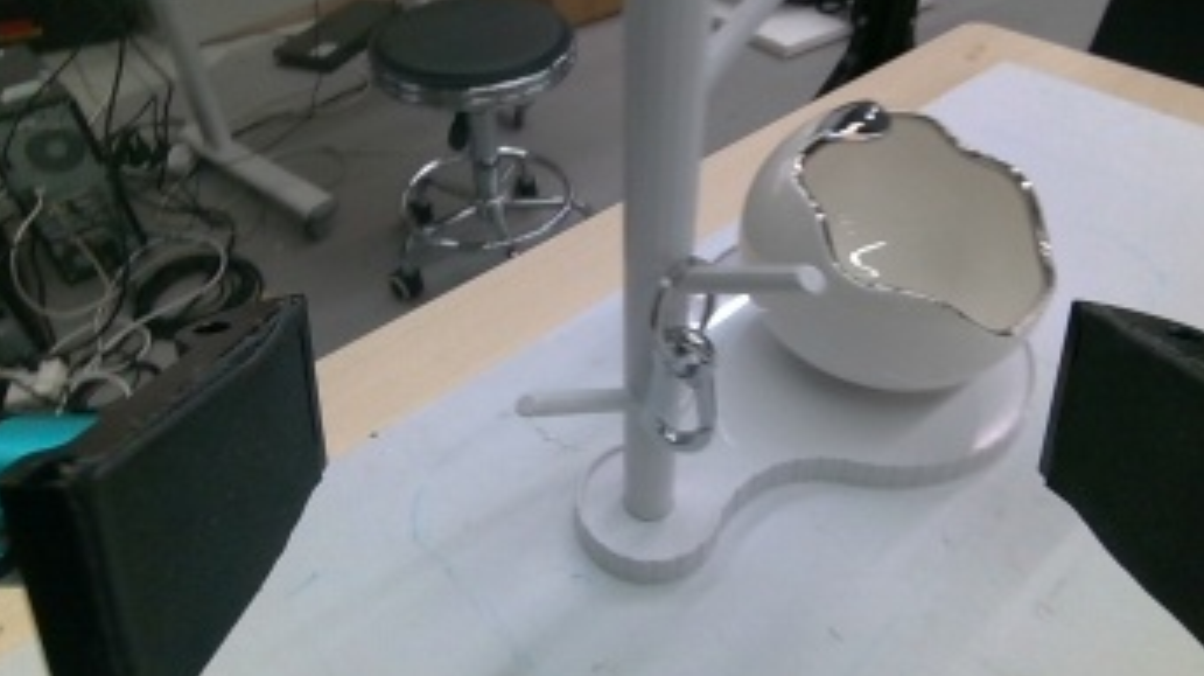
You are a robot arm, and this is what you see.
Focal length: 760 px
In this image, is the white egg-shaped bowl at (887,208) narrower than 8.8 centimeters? no
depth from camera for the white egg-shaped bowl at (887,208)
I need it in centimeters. 37.1 centimeters
